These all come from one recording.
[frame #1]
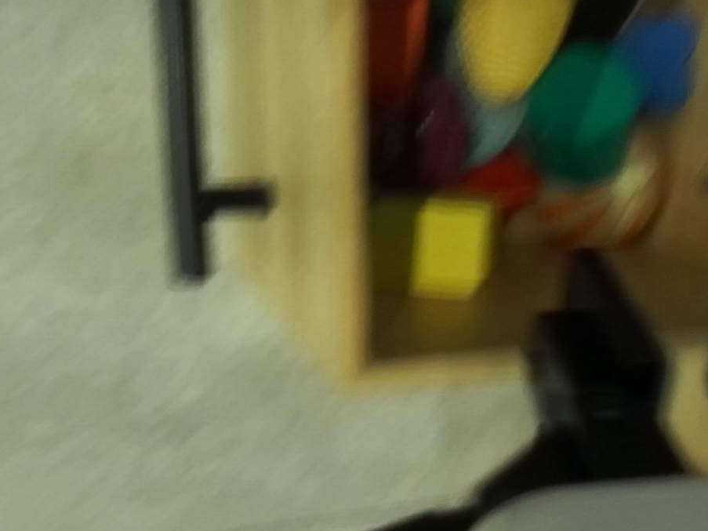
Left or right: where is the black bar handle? Left.
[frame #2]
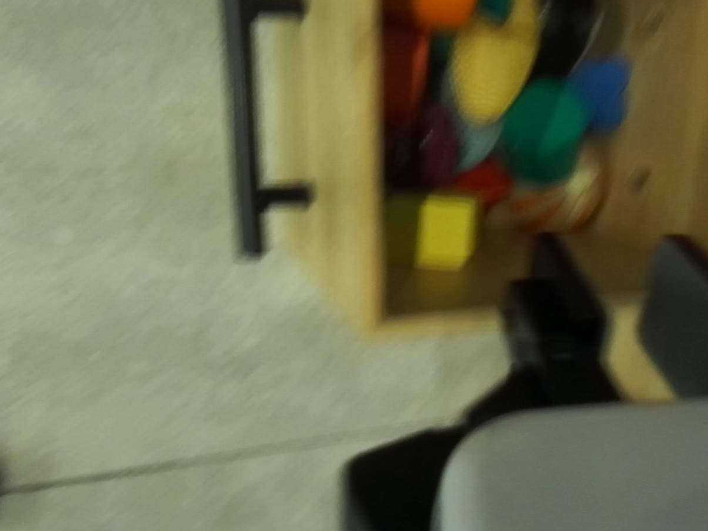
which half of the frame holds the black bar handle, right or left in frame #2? Left.
